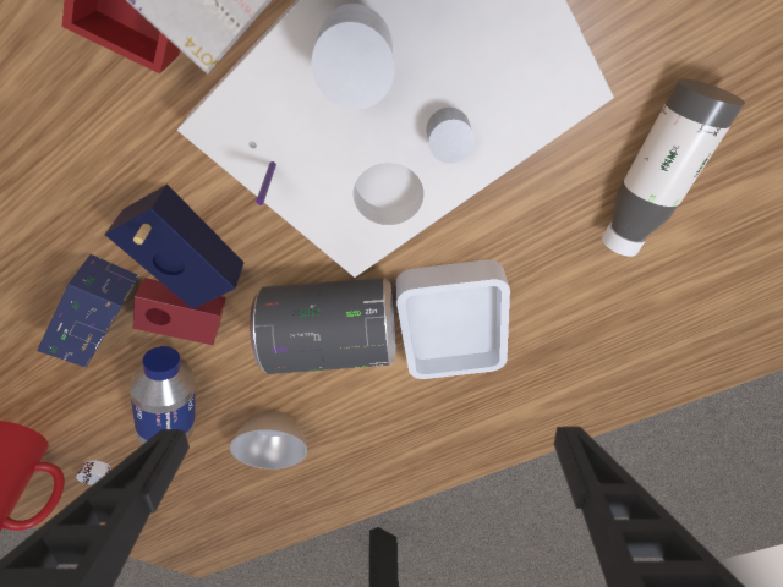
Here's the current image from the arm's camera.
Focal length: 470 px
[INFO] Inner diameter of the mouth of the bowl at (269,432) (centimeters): 7.9
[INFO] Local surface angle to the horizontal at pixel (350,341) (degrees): 23
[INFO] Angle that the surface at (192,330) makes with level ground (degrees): 0
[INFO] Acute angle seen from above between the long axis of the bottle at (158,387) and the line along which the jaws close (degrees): 73
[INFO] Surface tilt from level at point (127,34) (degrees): 89
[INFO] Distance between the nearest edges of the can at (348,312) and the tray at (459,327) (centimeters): 0.4
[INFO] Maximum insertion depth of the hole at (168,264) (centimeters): 0.4
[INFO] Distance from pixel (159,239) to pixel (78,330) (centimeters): 12.4
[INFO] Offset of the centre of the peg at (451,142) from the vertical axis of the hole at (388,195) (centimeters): 6.0
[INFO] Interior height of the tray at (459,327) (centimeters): 1.9
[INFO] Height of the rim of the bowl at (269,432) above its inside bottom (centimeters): 3.2
